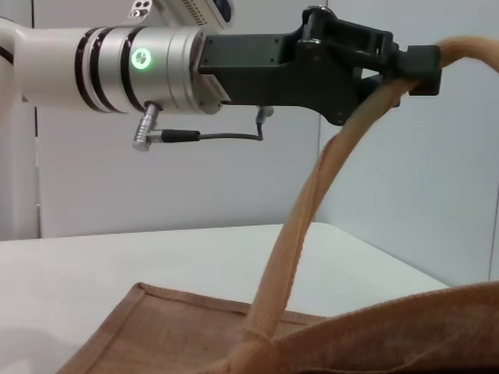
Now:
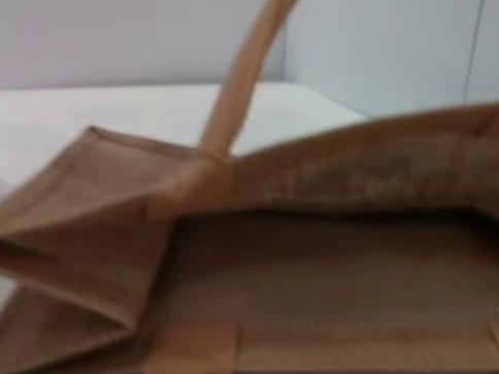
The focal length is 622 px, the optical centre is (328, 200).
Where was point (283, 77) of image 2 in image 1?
[318, 220]
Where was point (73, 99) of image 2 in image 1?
[119, 246]
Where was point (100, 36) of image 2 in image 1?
[147, 186]
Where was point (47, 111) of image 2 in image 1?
[95, 260]
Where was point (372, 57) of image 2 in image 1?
[402, 203]
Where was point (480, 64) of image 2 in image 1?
out of view
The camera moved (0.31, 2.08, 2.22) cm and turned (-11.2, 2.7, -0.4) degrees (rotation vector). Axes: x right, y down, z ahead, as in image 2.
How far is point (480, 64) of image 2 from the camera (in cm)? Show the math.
Same point in image 1: out of view, so can't triangulate
Depth by eye ≈ 54.2 cm
